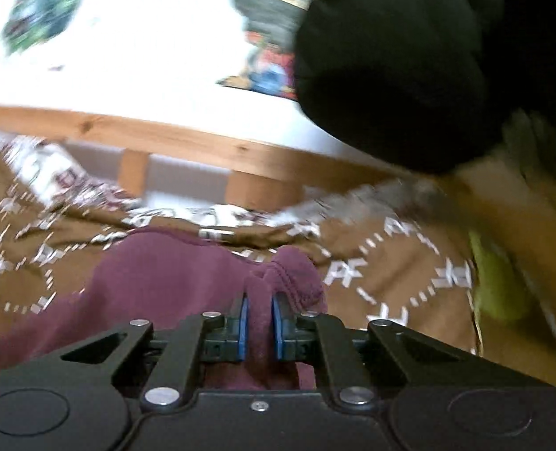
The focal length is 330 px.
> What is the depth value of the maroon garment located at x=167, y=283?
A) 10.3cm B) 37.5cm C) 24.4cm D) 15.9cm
C) 24.4cm
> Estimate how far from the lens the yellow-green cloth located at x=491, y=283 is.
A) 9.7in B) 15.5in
A) 9.7in
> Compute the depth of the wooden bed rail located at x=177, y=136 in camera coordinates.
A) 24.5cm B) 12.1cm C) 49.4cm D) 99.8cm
C) 49.4cm
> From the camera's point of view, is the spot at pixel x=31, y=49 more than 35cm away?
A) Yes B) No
A) Yes
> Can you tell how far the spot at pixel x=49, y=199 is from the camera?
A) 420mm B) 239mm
A) 420mm
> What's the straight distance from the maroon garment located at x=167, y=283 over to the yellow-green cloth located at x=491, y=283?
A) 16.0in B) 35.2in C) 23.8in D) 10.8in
D) 10.8in
